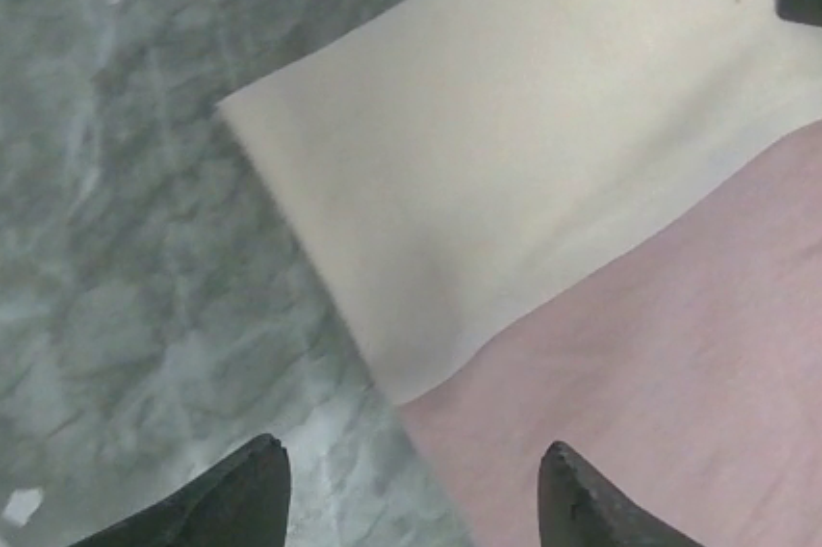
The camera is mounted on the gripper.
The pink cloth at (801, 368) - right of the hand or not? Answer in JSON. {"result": true}
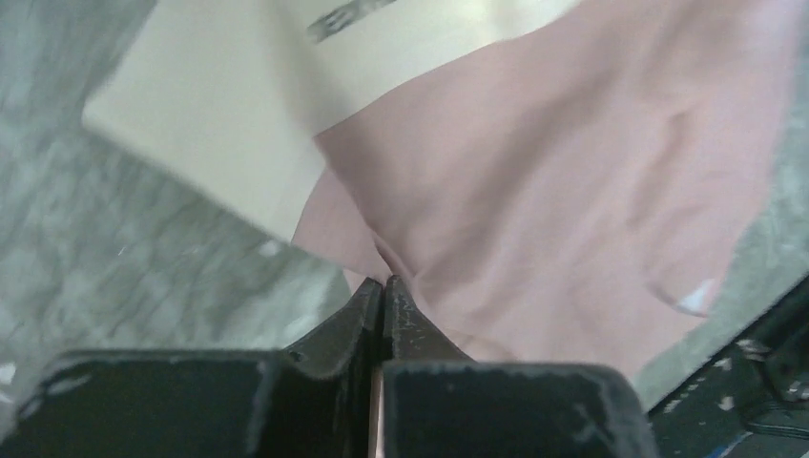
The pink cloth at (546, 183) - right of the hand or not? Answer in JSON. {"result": true}
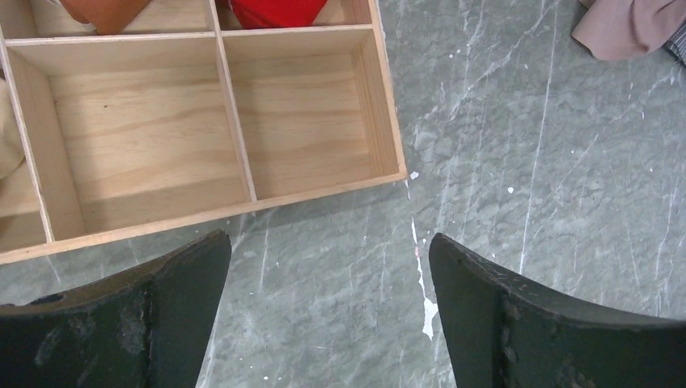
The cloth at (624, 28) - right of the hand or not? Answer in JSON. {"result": true}
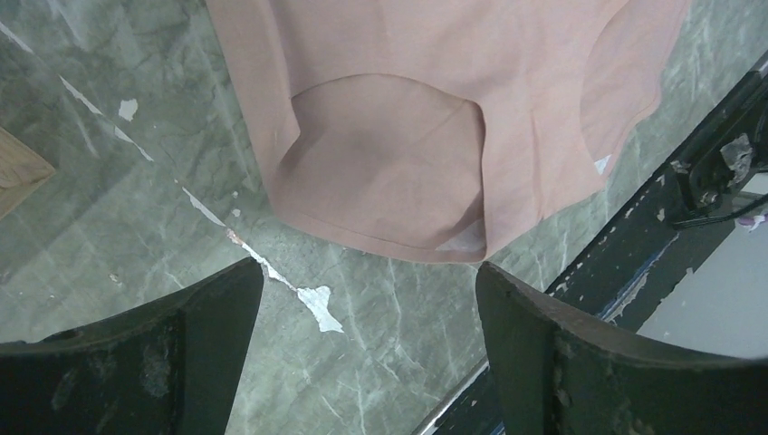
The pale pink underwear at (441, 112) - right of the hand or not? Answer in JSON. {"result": true}
